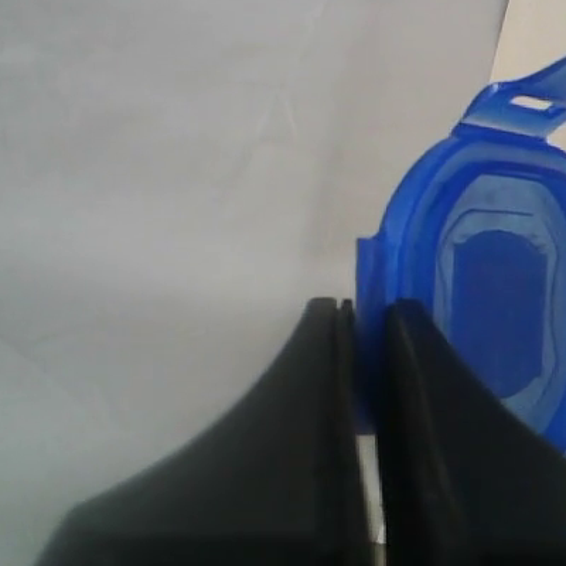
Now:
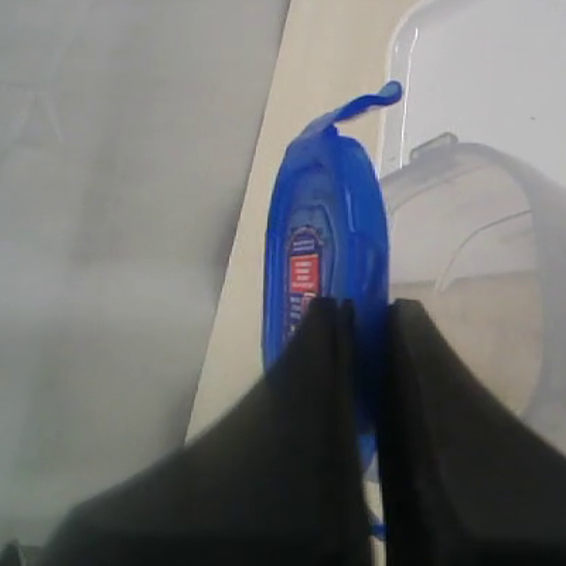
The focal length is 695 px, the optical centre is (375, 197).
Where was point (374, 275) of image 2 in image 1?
moved
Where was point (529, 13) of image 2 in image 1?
out of view
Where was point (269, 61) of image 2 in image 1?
[488, 53]
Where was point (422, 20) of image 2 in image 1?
out of view
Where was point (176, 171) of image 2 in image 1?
[397, 167]
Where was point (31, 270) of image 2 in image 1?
[270, 259]
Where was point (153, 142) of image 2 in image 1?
[377, 137]
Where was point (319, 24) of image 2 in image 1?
[545, 13]
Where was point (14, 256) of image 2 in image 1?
[256, 246]
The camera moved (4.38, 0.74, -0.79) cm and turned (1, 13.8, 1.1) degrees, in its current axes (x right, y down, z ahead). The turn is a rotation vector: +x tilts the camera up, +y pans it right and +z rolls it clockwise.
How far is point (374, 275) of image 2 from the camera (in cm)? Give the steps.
In image 1: it moved, so can't triangulate
Depth ≈ 12.4 cm
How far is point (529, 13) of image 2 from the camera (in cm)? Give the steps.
In image 1: out of view, so can't triangulate
Depth ≈ 39.4 cm
